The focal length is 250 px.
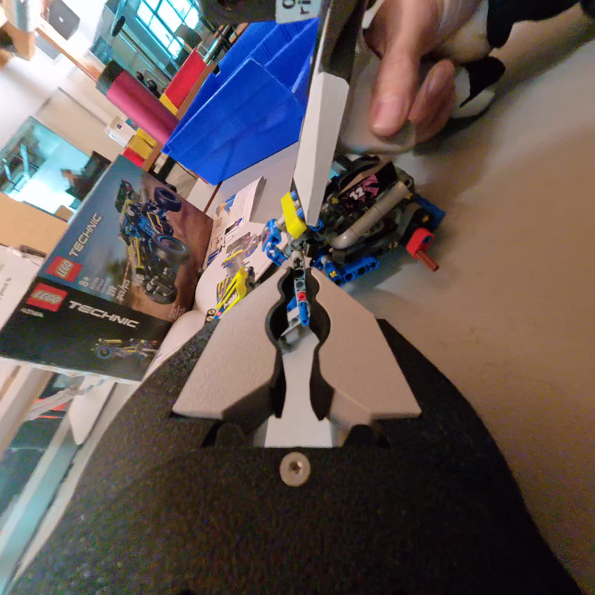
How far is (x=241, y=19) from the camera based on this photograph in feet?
0.547

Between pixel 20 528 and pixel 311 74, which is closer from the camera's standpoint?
pixel 311 74

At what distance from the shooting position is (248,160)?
1.344 feet

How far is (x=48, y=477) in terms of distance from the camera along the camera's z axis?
0.390 meters

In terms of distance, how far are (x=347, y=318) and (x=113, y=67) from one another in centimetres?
58.5

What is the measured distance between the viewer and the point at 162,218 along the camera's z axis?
12.94 inches

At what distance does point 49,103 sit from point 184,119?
7.128 m

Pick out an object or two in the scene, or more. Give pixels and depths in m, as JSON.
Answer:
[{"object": "printed toy box", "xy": [106, 267], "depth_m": 0.262}]

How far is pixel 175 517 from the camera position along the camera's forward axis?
4.3 centimetres

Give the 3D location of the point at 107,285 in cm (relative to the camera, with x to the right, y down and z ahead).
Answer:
(-19.6, -1.2, 25.7)

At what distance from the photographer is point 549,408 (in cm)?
9.4

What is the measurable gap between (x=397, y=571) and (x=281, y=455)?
0.082 feet

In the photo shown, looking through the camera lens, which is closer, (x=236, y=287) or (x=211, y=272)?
(x=236, y=287)

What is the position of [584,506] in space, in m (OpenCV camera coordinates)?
(0.092, 0.067, 0.080)

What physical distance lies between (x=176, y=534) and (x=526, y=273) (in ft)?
0.514

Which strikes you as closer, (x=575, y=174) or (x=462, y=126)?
(x=575, y=174)

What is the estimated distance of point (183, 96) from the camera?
5.426 feet

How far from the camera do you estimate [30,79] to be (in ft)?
15.135
